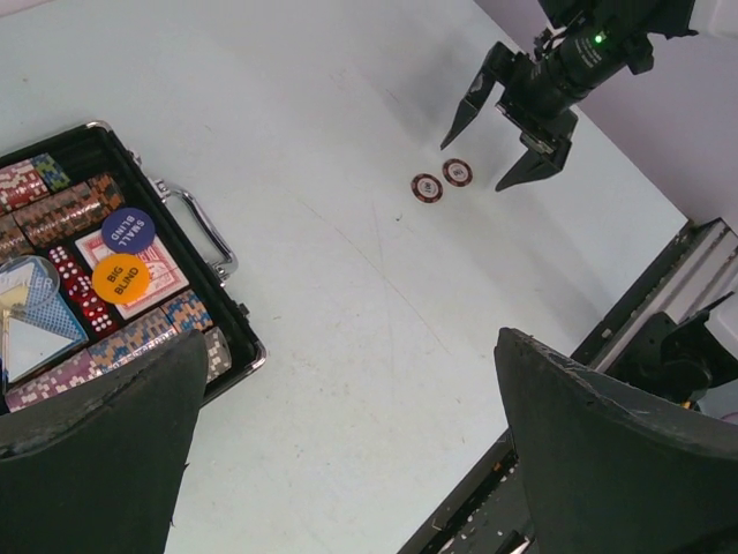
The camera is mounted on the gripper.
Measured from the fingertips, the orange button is 37.1 cm away.
